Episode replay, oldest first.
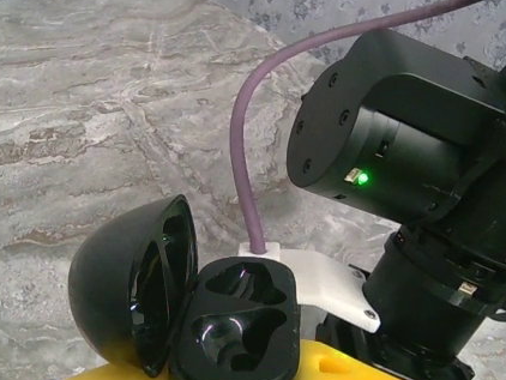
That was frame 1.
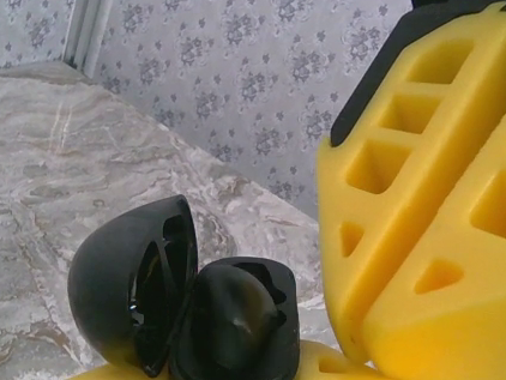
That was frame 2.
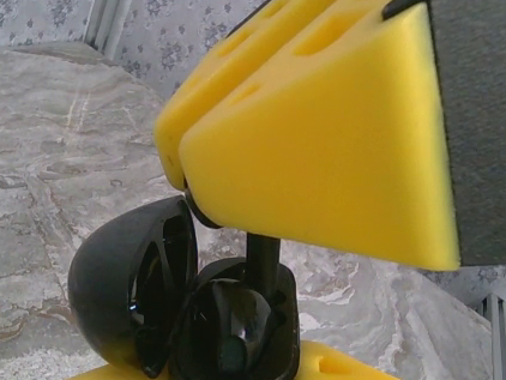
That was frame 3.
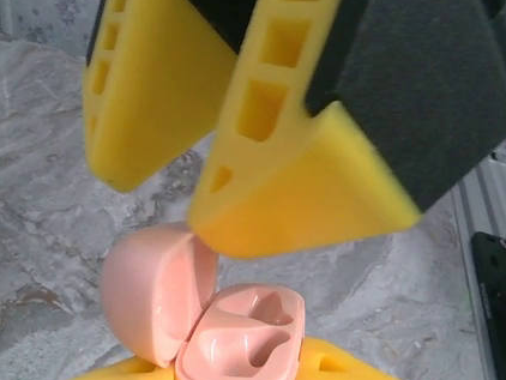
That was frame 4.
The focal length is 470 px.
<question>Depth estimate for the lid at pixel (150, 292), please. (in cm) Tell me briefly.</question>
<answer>The camera is 6.9 cm from the lid at pixel (150, 292).</answer>
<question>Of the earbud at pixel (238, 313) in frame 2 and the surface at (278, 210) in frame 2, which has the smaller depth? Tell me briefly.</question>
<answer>The earbud at pixel (238, 313) in frame 2 sits closer.</answer>
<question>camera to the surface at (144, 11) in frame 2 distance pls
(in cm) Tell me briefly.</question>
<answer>About 75.7 cm.</answer>
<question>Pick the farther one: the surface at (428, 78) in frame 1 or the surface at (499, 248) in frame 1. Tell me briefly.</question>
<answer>The surface at (499, 248) in frame 1 is further.</answer>
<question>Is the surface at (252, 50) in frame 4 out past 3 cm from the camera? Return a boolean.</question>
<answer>True</answer>
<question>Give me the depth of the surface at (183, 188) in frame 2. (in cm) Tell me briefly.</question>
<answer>Roughly 59.6 cm.</answer>
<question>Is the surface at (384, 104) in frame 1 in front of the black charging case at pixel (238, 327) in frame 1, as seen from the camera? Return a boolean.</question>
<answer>False</answer>
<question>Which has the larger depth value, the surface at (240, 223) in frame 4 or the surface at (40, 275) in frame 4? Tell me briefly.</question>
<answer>The surface at (40, 275) in frame 4 is farther.</answer>
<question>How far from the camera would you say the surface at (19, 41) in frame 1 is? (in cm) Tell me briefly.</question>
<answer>Looks like 49.2 cm.</answer>
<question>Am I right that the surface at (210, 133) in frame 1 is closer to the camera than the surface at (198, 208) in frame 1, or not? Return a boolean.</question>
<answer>False</answer>
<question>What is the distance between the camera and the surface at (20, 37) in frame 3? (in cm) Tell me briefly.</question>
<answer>That's 64.6 cm.</answer>
